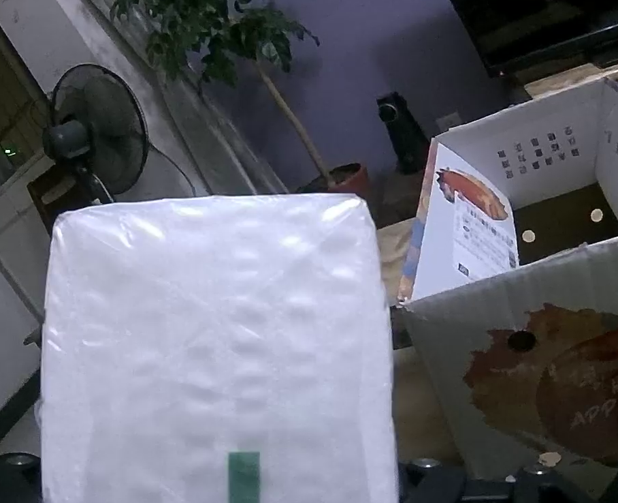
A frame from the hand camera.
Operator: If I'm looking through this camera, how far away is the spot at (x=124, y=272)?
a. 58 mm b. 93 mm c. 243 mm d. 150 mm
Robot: b.
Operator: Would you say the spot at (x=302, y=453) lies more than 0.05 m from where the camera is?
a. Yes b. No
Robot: a.
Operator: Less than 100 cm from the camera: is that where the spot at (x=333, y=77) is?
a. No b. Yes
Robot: a.
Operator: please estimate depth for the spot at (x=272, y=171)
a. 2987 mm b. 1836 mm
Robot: b.
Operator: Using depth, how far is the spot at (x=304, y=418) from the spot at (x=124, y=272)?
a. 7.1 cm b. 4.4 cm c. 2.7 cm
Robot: b.
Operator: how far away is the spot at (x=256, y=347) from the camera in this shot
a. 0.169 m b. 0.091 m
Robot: b.
